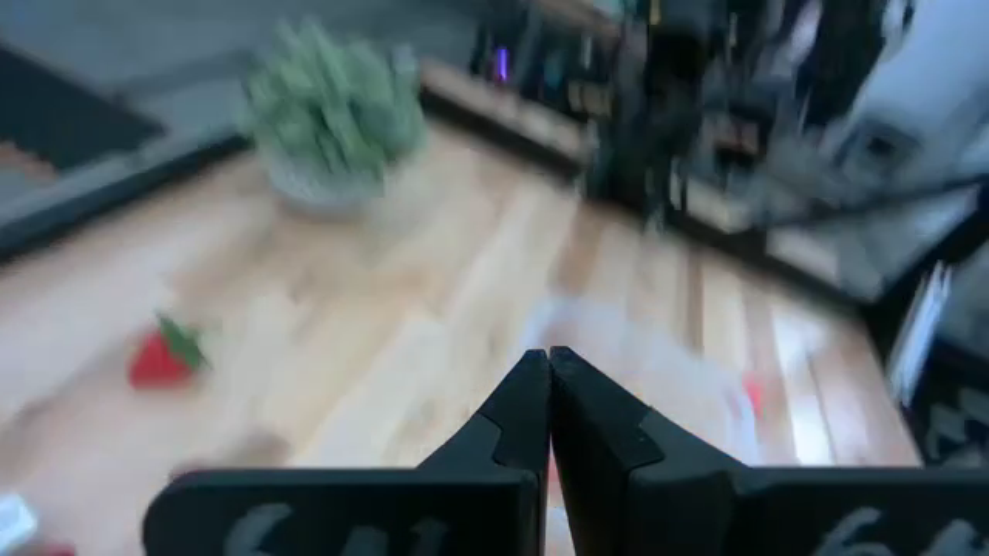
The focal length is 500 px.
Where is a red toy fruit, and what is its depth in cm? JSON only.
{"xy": [166, 363], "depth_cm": 28.3}
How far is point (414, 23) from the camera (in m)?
3.44
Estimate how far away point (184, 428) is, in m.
0.28
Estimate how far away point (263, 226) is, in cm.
42.0
